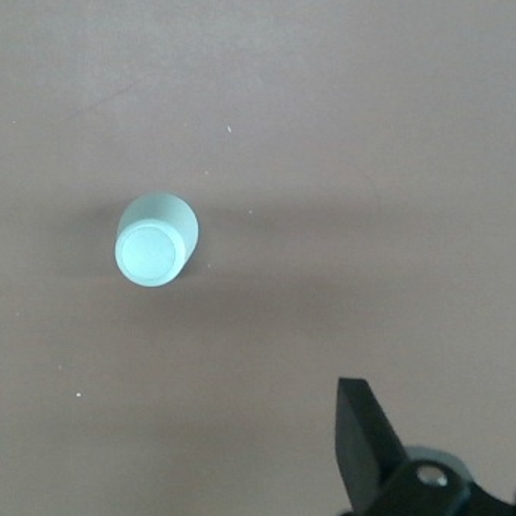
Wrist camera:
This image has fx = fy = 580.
> I'm aiming for the light blue cup: left or right from here?
The light blue cup? left.
> How far should I advance the hand so its fingertips are level with the light blue cup?
Around 292mm forward.
